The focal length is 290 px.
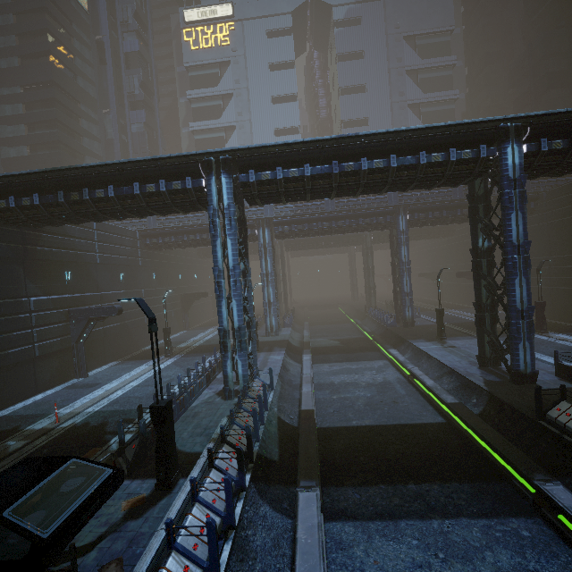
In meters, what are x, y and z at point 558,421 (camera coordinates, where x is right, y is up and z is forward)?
(9.29, -4.62, 9.76)

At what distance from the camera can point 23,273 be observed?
17391 mm

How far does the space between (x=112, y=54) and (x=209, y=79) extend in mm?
15987

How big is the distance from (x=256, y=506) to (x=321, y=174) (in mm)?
13208

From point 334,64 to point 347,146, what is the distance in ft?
178

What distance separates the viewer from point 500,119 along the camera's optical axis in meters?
12.6

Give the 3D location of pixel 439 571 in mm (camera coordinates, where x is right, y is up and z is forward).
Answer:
(3509, -6537, 6547)

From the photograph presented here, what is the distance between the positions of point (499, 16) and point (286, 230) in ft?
195

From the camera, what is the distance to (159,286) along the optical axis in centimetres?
3312

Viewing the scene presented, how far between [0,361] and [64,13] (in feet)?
177

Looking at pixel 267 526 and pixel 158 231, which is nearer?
pixel 267 526

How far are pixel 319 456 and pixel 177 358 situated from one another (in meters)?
16.1

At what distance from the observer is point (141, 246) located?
2975 centimetres

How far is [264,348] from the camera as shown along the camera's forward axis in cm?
2478

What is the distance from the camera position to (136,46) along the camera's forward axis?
49.7 metres

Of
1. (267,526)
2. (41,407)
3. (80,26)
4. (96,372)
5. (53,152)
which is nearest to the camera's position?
(267,526)

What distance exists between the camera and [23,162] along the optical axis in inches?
1543

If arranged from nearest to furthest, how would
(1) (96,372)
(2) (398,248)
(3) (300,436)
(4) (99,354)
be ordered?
1. (3) (300,436)
2. (1) (96,372)
3. (4) (99,354)
4. (2) (398,248)

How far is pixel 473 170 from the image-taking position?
13672 mm

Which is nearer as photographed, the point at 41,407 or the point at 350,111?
the point at 41,407

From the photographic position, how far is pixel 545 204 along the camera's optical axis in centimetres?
2644

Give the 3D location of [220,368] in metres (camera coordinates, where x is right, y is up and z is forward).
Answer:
(-4.37, -5.51, 19.05)

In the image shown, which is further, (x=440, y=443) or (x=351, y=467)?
(x=440, y=443)
